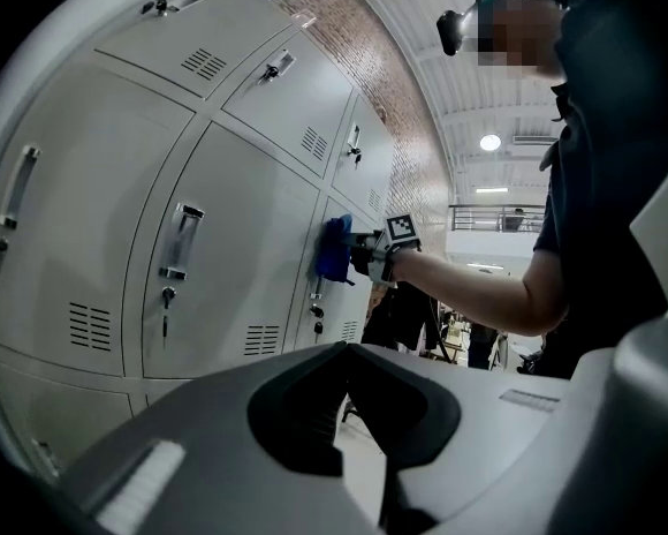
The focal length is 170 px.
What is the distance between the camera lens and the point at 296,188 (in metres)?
0.34

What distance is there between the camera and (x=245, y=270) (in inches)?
11.40

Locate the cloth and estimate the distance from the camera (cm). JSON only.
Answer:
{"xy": [333, 250], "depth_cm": 40.8}

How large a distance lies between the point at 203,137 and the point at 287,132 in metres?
0.17

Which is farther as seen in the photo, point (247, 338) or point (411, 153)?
point (411, 153)

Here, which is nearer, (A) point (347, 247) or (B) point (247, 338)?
(B) point (247, 338)

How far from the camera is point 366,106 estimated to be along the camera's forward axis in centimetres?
49.3

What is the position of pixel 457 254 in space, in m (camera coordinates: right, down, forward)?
(3.616, -0.371, 4.375)

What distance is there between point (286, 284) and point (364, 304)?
1.048 ft

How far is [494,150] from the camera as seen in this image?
283.5 cm

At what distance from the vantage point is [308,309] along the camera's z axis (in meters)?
0.40

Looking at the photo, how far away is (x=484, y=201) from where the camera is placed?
3992 millimetres

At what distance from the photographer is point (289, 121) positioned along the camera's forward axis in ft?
1.00

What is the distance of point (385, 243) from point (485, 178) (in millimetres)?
5768

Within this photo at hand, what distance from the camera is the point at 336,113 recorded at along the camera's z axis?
15.56 inches

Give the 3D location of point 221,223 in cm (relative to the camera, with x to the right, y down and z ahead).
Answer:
(-18.1, -7.0, 25.1)

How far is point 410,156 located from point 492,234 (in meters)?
3.70

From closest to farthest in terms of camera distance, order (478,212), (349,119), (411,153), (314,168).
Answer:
(314,168)
(349,119)
(411,153)
(478,212)
